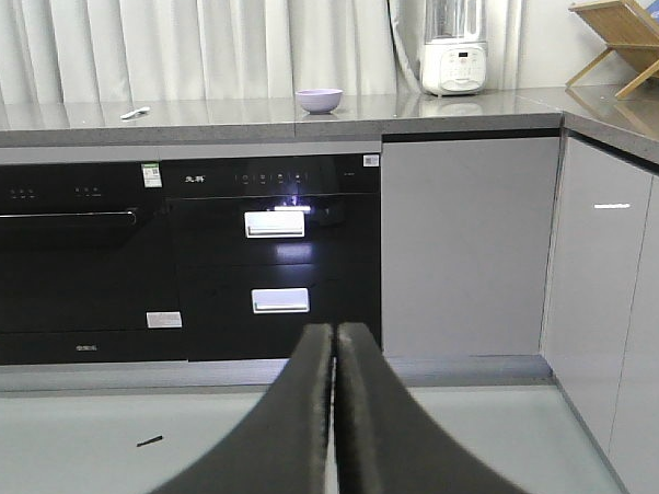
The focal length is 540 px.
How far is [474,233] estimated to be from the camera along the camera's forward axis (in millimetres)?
1507

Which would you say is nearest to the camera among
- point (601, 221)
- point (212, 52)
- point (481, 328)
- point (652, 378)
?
point (652, 378)

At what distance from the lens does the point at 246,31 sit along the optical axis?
6.029 ft

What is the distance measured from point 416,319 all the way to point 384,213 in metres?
0.349

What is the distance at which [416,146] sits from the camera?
141.6 centimetres

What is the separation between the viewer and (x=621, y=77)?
1920 mm

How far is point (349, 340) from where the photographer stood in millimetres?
110

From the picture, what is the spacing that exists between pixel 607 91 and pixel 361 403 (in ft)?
6.309

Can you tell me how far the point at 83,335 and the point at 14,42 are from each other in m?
1.059

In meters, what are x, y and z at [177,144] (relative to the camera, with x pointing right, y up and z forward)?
(-0.394, 0.268, 1.414)

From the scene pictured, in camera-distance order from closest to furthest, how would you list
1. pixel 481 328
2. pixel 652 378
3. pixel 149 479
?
pixel 652 378 < pixel 149 479 < pixel 481 328

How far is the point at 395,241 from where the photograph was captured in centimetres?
152.2

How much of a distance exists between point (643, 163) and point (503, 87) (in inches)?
39.31

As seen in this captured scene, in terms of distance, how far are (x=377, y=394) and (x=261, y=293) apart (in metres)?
1.525

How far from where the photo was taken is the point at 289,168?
1.420 m

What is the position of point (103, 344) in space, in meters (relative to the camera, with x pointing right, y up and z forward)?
(-0.679, -0.292, 1.667)

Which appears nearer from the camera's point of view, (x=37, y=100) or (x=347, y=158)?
(x=347, y=158)

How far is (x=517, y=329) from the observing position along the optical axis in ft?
5.321

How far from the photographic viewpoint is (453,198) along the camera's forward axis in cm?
146.9

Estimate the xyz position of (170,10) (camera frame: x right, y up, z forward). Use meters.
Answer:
(-0.537, 0.800, 1.831)

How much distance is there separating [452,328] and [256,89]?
106.4cm

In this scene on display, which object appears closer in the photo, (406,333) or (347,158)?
(347,158)

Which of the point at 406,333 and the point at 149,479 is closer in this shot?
the point at 149,479
